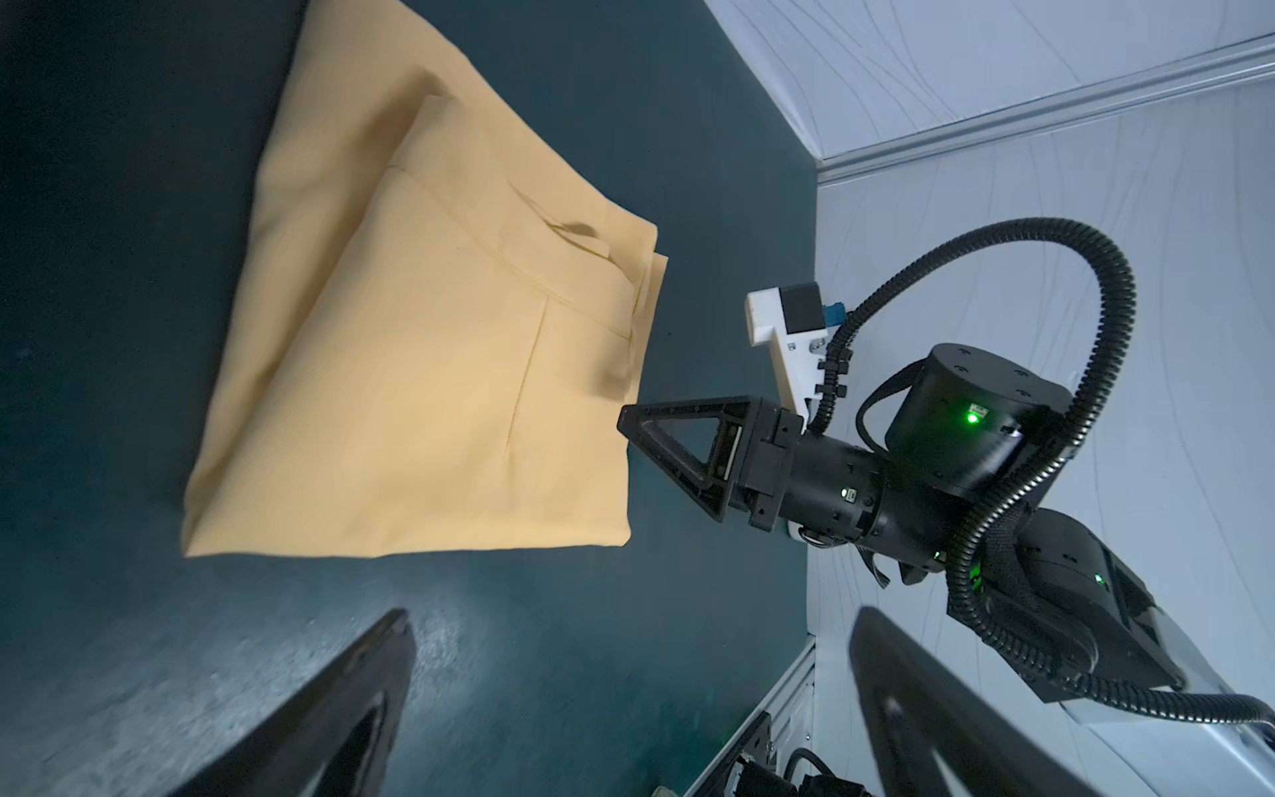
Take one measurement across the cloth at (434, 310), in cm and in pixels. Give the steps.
Real size ≈ 23.3 cm
Endpoints: (402, 552), (468, 62)
Size in pixels = √((468 - 402)² + (552 - 62)²) = 494 px
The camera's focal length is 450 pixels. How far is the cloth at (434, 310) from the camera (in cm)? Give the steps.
Depth = focal length × real size / size in pixels = 450 × 23.3 / 494 = 21.2 cm
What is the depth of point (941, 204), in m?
0.63
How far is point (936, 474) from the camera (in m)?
0.24
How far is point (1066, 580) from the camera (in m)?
0.21
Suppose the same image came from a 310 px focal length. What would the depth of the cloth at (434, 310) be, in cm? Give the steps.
Depth = focal length × real size / size in pixels = 310 × 23.3 / 494 = 14.6 cm
